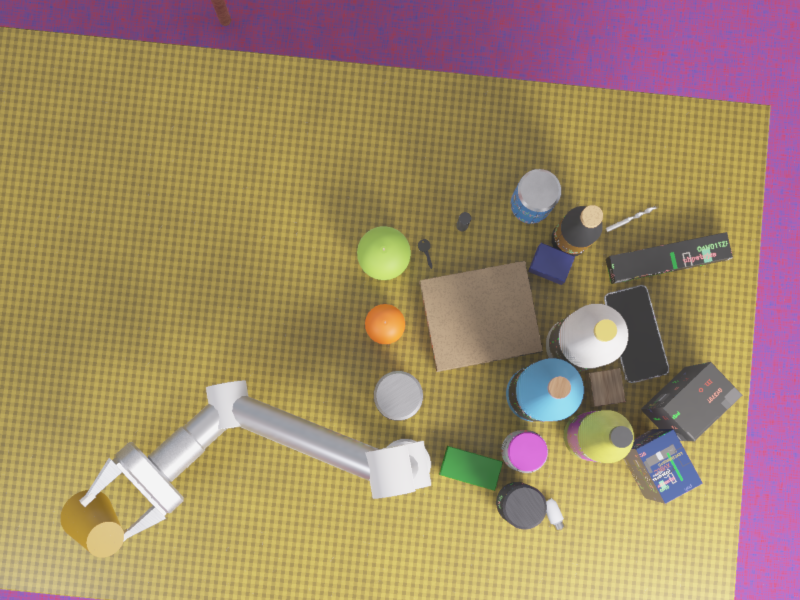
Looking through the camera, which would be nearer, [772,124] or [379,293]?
[379,293]

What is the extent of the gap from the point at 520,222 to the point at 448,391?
0.971 ft

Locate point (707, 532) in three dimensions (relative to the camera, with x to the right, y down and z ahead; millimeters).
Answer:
(485, 367, 2060)

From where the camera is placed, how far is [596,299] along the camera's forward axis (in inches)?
82.44

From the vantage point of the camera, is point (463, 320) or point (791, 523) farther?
point (791, 523)

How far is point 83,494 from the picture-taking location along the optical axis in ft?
6.244

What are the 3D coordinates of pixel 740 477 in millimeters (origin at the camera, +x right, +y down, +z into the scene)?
(539, 281, 2069)

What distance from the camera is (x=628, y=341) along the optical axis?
208.0 centimetres

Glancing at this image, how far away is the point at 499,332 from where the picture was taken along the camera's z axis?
2053 mm

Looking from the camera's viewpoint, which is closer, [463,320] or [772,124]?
[463,320]

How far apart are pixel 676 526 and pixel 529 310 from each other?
1.353 ft

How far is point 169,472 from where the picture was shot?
74.61 inches

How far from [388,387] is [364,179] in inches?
14.10

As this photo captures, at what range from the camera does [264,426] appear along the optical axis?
1889mm

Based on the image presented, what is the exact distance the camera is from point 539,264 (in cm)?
205.3

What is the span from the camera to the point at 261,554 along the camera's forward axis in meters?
2.047

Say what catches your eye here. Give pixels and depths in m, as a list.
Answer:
- plug [554, 515]: 2.038 m
- box [692, 401]: 1.913 m

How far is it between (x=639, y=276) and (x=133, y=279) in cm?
80.4
